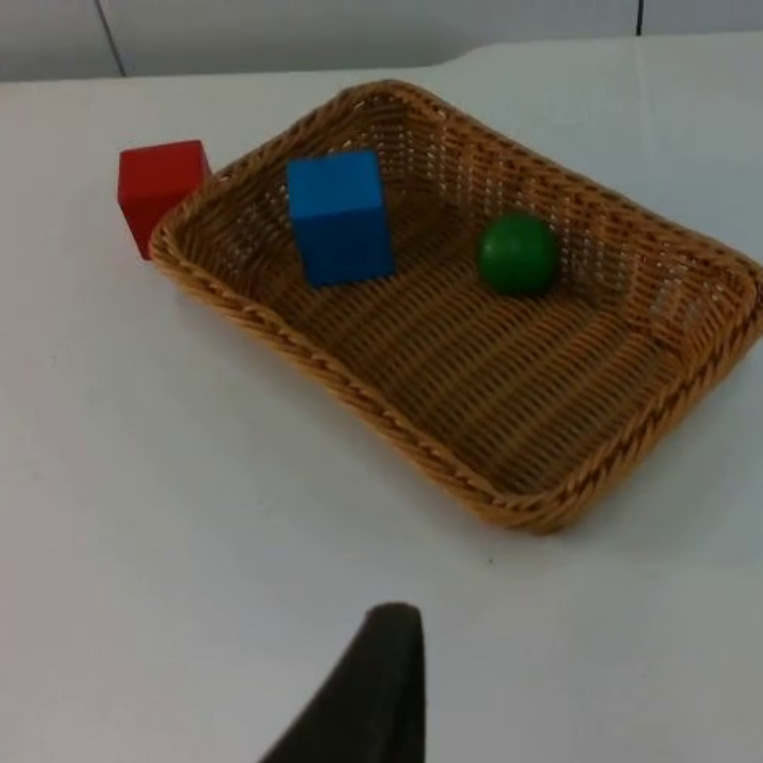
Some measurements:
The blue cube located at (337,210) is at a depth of 505 mm.
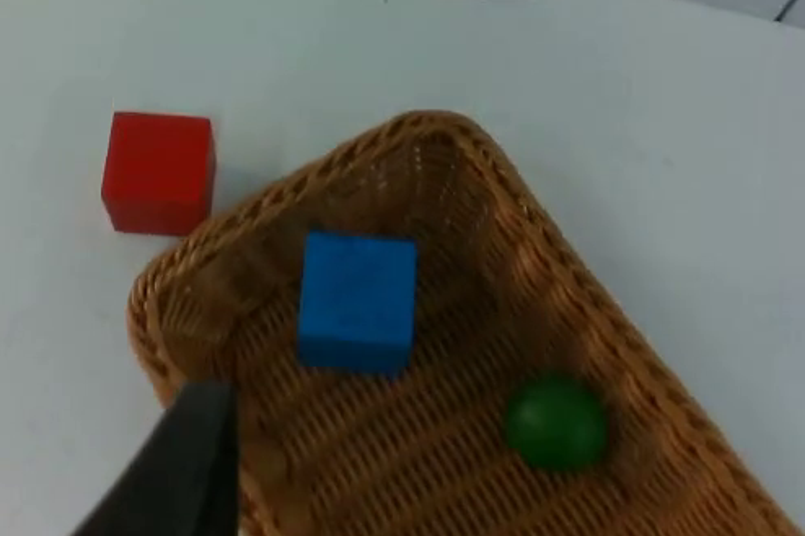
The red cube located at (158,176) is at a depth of 479 mm.
